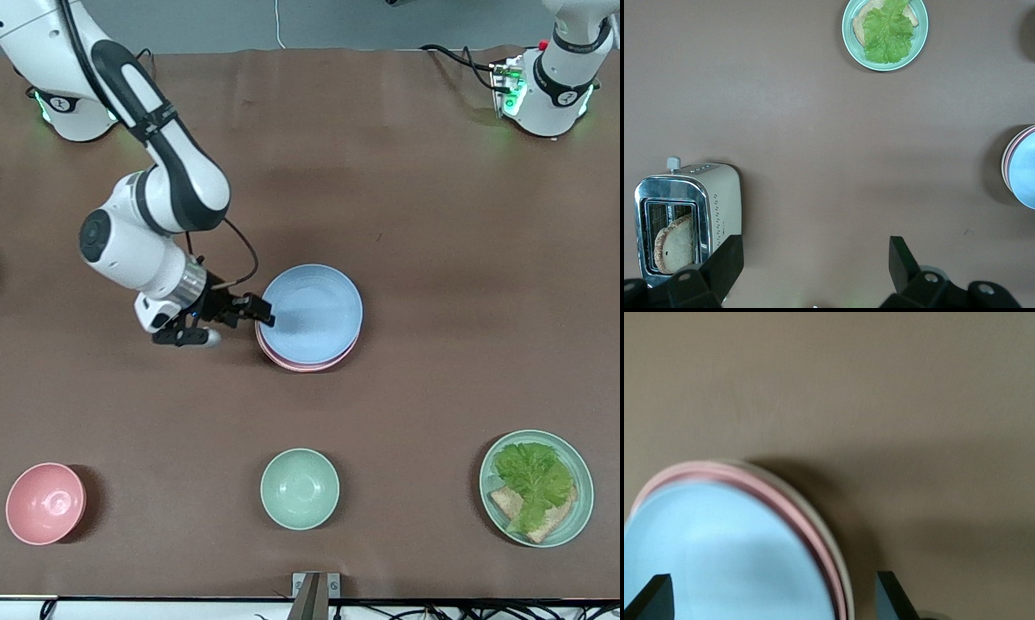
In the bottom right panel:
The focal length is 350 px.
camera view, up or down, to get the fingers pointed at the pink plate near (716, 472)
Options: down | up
up
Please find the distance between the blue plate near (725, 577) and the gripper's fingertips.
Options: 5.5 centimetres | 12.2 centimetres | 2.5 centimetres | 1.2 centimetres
12.2 centimetres
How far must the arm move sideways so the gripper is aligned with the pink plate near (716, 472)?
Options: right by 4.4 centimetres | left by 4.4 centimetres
left by 4.4 centimetres
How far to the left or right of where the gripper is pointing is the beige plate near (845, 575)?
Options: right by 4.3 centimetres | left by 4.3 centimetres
right by 4.3 centimetres
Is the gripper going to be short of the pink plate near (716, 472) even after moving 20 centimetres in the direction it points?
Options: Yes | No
No
